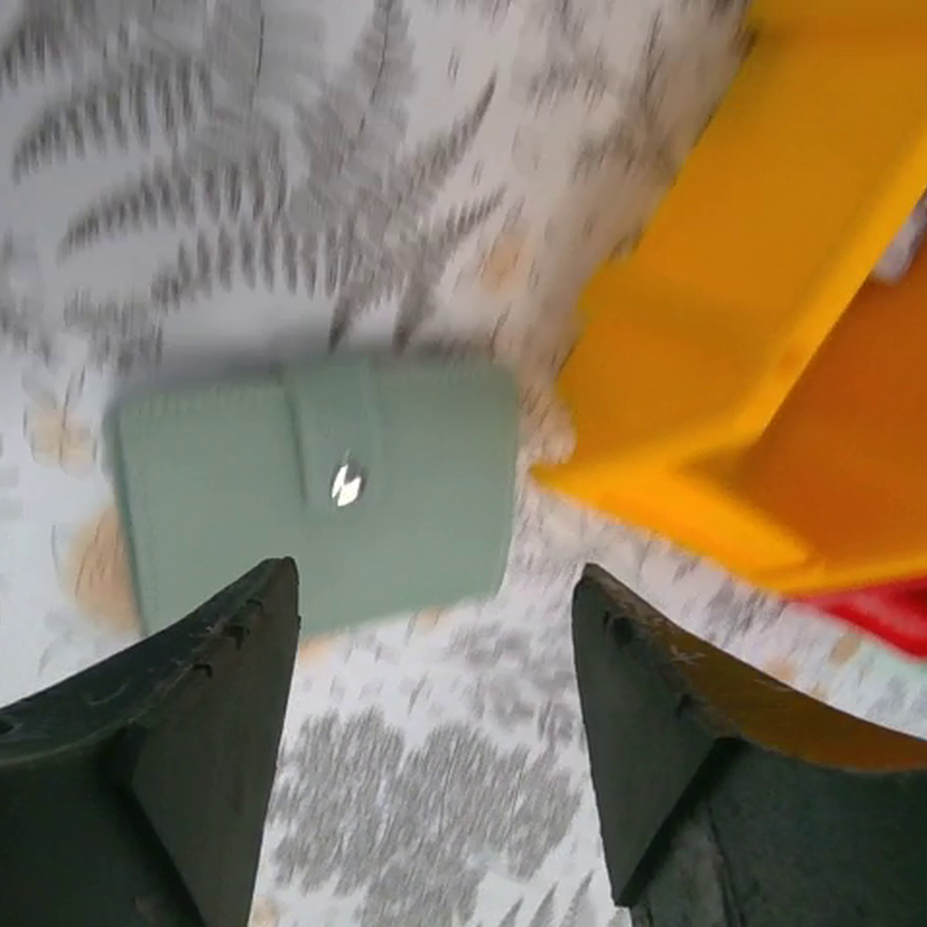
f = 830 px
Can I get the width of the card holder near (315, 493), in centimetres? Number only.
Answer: 10.8
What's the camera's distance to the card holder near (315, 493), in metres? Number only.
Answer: 0.214
